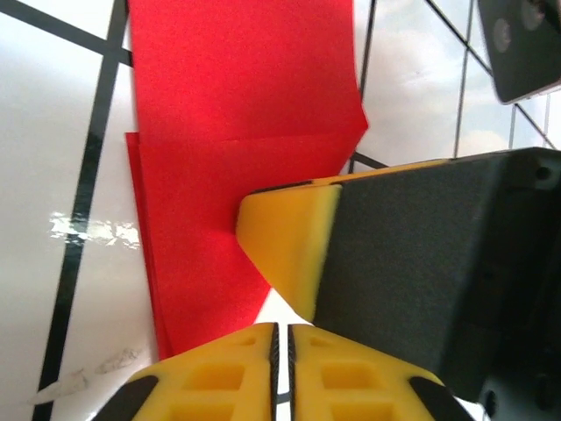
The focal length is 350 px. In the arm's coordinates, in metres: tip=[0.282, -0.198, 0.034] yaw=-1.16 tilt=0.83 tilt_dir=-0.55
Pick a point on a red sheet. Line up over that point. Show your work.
Red sheet: at (248, 101)
Where the gripper would land: (230, 316)
Error right in the image ≈ 0.007 m
Error up in the image ≈ 0.071 m
Image right, in the arm's axes = (cos(yaw), sin(yaw)) = (cos(-1.16), sin(-1.16)) = (0.399, -0.917)
Image up, in the arm's axes = (-sin(yaw), cos(yaw)) = (0.917, 0.399)
Move = error right × image right + error up × image up = 0.007 × (0.399, -0.917) + 0.071 × (0.917, 0.399) = (0.068, 0.022) m
Goal = tip + move = (0.282, -0.198) + (0.068, 0.022) = (0.350, -0.176) m
Distance to move = √(0.068² + 0.022²) = 0.071 m
Lined up already (within 0.02 m)? 0.071 ≥ 0.02, so no
